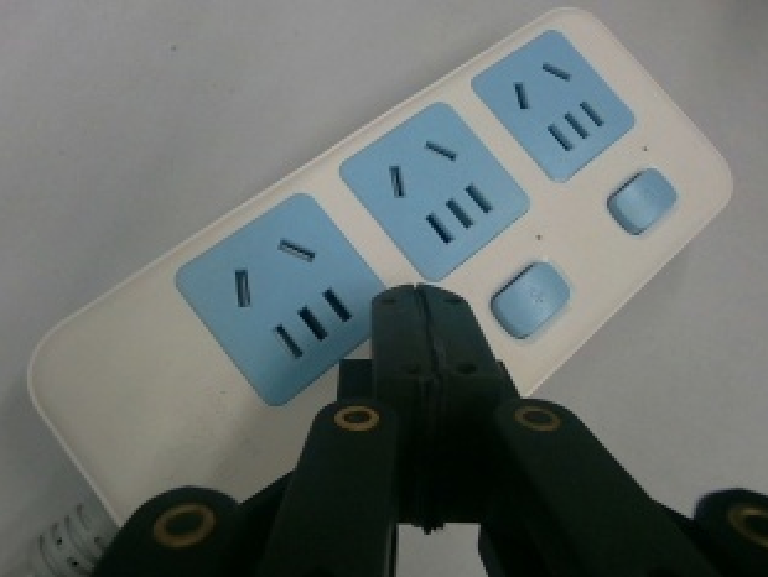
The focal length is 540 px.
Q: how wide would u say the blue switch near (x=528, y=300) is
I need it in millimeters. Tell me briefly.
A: 11 mm
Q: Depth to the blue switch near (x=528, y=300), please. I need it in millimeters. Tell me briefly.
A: Approximately 120 mm.
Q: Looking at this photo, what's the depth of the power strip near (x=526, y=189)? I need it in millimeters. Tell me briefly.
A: 128 mm, roughly.
